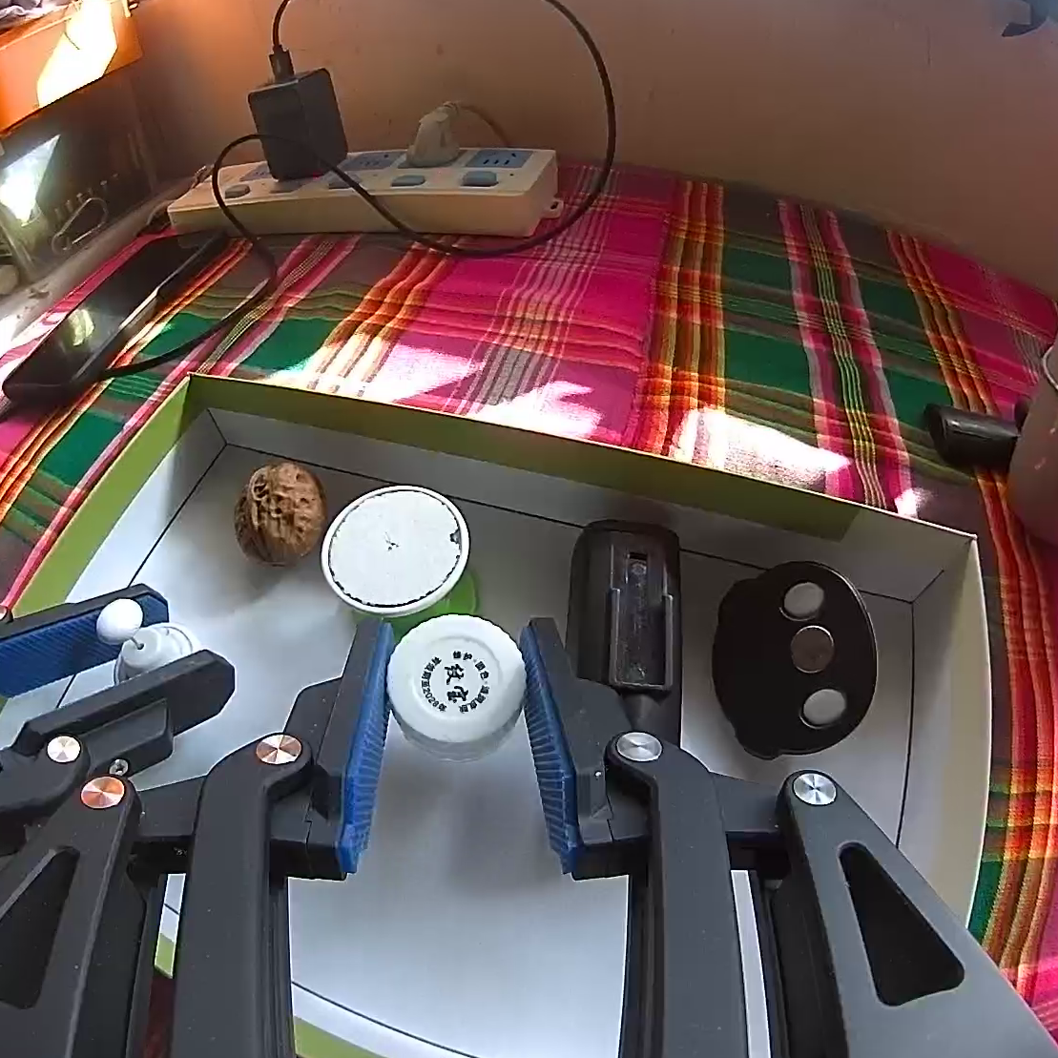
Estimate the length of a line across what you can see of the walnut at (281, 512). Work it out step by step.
True span ≈ 2.9 cm
Endpoints: (260, 562), (303, 465)
Span in the image = sqrt((303 - 260)^2 + (562 - 465)^2) = 106 px
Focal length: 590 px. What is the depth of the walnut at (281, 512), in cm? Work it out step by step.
Distance = focal length * true span / span in the image = 590 * 2.9 / 106 = 16.1 cm
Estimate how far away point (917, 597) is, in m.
0.126
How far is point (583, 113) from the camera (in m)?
0.319
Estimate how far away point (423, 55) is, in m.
0.324
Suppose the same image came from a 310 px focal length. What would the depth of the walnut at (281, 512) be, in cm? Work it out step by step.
Distance = focal length * true span / span in the image = 310 * 2.9 / 106 = 8.5 cm
